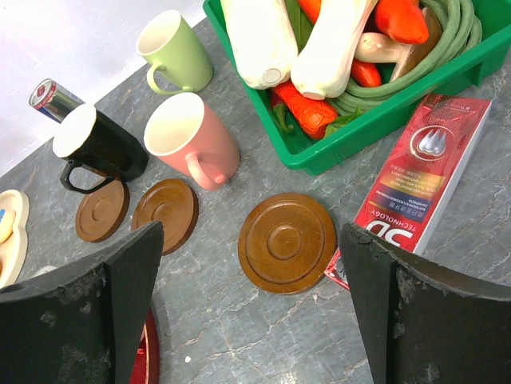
Sliding the wooden coaster near (x=104, y=208) straight sideways out of the frame, which way is the shorter trip, right or left?
A. right
B. left
-> B
If the image were flipped top to bottom before planning, on which side, left or right, would the wooden coaster near (x=104, y=208) appear?
A. right
B. left
-> B
